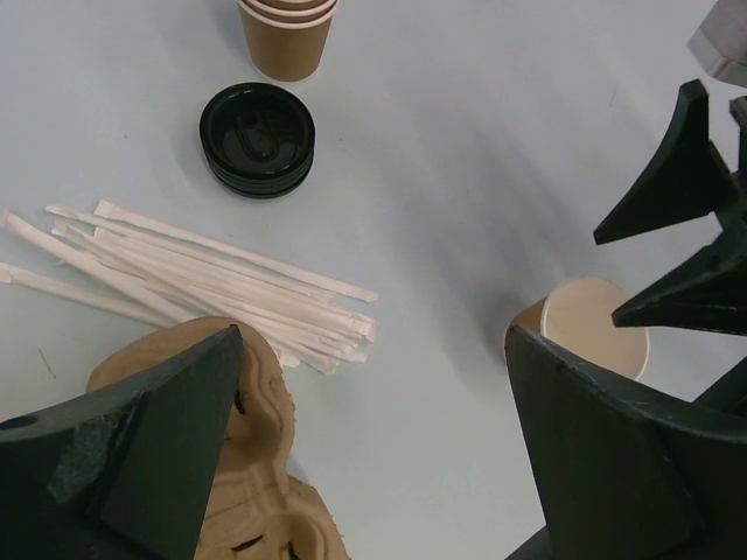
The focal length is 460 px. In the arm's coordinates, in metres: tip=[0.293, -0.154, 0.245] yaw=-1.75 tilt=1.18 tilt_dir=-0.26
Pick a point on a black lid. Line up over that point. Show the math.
Black lid: at (255, 125)
Where the gripper would land: (321, 386)
Offset right in the picture ≈ -0.065 m
Offset up in the picture ≈ 0.211 m
Picture right, in the arm's axes = (cos(yaw), sin(yaw)) = (cos(-1.75), sin(-1.75)) = (-0.178, -0.984)
Picture up, in the arm's axes = (-sin(yaw), cos(yaw)) = (0.984, -0.178)
Move = offset right × picture right + offset up × picture up = -0.065 × (-0.178, -0.984) + 0.211 × (0.984, -0.178) = (0.219, 0.026) m
Goal = tip + move = (0.293, -0.154) + (0.219, 0.026) = (0.512, -0.128) m
Length of the move = √(0.219² + 0.026²) = 0.221 m
Lined up already (within 0.02 m)? 0.221 ≥ 0.02, so no
